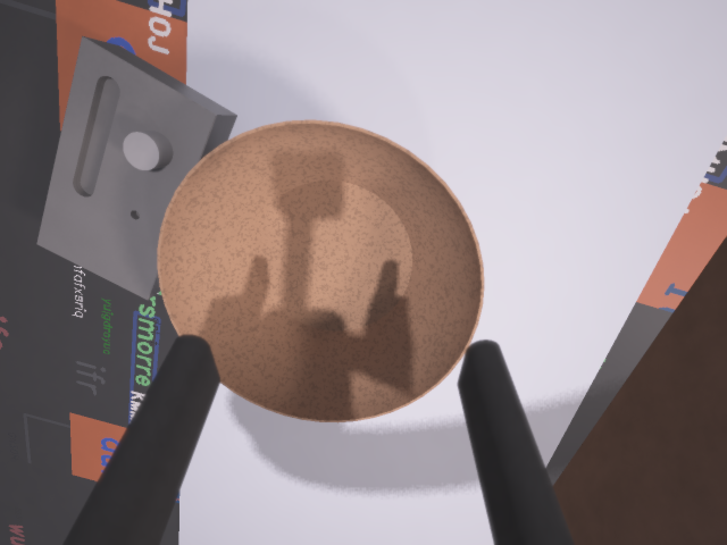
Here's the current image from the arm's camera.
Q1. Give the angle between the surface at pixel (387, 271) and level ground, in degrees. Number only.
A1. 0

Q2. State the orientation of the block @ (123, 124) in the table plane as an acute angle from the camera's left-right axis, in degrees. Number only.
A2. 60

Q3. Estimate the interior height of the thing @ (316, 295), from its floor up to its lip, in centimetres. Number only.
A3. 4.7

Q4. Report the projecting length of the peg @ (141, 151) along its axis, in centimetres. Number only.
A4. 1.2

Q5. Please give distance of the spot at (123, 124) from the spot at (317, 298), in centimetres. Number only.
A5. 13.5

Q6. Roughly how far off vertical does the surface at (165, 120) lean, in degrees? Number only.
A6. 90

